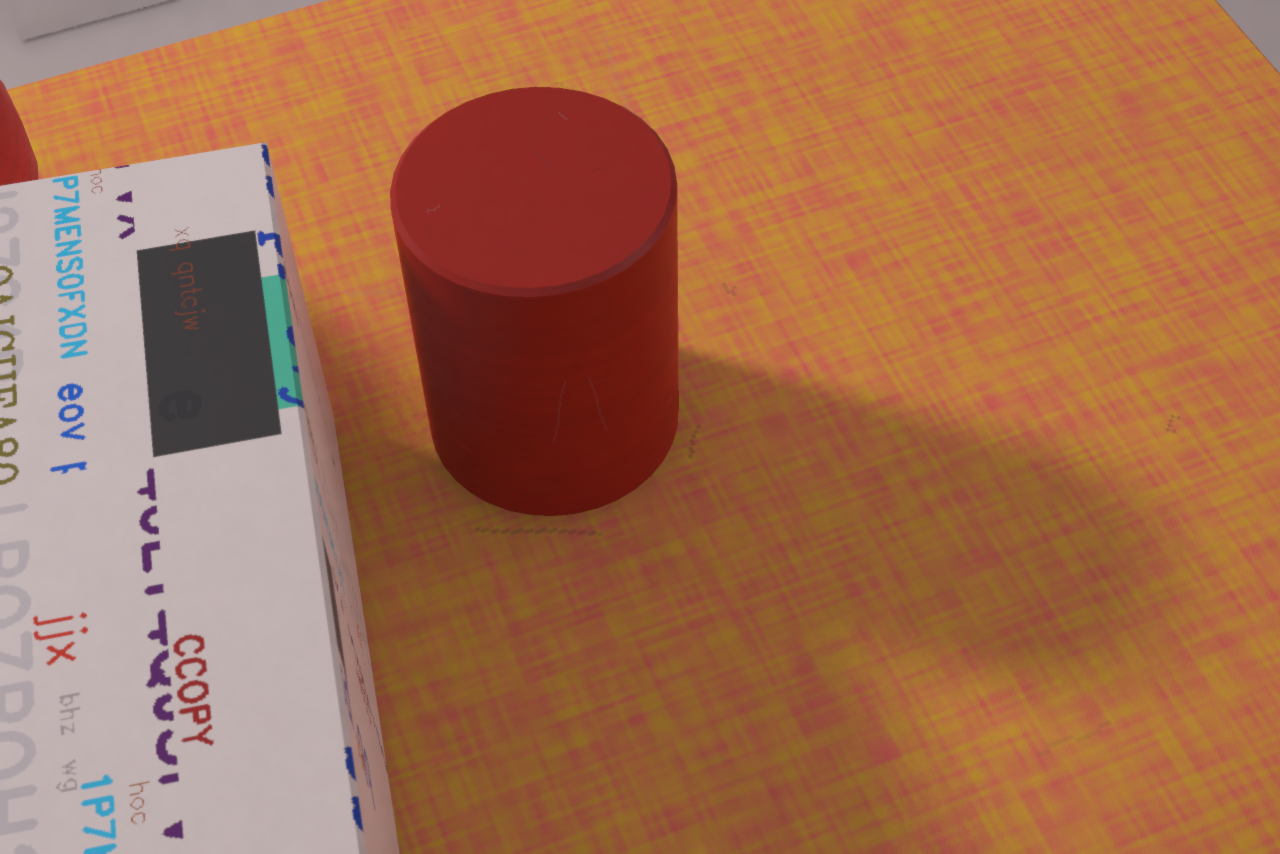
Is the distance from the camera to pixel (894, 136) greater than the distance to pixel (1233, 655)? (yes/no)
yes
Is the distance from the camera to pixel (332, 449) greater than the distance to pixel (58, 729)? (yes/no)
yes
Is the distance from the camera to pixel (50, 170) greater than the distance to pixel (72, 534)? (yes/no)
yes
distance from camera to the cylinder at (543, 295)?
29 centimeters
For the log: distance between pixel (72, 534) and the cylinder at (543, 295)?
8 centimeters
